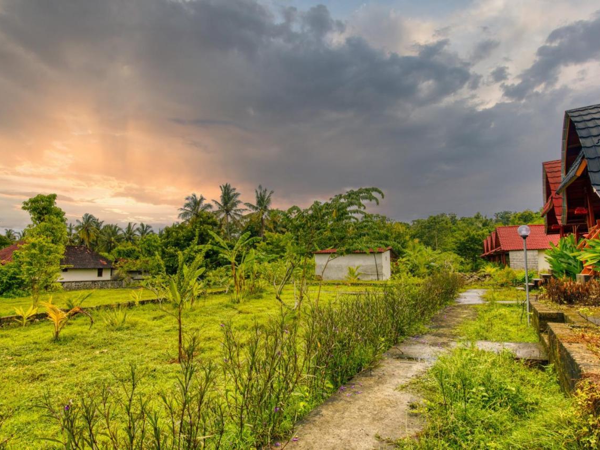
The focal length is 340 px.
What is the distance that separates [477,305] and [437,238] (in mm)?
50376

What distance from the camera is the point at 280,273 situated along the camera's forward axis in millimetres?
12161

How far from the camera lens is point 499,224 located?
61653 mm

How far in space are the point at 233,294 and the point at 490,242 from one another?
28498mm

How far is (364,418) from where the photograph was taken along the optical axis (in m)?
2.60

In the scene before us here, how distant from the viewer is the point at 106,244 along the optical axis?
53730 mm

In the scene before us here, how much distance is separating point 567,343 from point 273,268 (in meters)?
10.0

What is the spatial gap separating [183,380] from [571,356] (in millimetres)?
4025

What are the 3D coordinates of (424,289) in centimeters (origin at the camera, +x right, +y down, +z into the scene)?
(288, 149, 803)

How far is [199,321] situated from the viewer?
8520mm

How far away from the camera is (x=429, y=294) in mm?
8061

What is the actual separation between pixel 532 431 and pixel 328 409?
1390mm

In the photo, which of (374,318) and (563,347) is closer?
(563,347)

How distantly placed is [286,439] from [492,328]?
5.33m

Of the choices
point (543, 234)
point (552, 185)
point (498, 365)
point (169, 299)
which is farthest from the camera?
point (543, 234)

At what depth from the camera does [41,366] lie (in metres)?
5.13

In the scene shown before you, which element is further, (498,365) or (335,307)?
(335,307)

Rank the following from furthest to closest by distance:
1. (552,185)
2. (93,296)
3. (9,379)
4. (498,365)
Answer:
(93,296) > (552,185) > (9,379) > (498,365)

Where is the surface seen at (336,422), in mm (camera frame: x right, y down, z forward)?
(263, 1442, 2522)

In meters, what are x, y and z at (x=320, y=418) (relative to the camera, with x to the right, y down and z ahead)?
(0.16, 1.45, 2.59)

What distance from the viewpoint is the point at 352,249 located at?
23.2 ft

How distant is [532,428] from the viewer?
7.70ft
